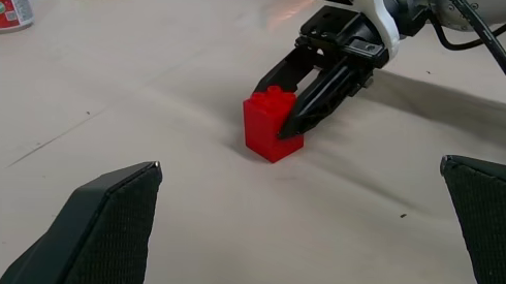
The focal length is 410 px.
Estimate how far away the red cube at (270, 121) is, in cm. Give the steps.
True size ≈ 4.9 cm
Opposite edges: (265, 91), (277, 160)
Size in the image = sqrt((277 - 265)^2 + (160 - 91)^2) = 70 px
Distance = focal length * true size / size in the image = 410 * 4.9 / 70 = 28.7 cm
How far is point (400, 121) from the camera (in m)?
0.339
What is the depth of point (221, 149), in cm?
31.6
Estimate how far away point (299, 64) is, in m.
0.323
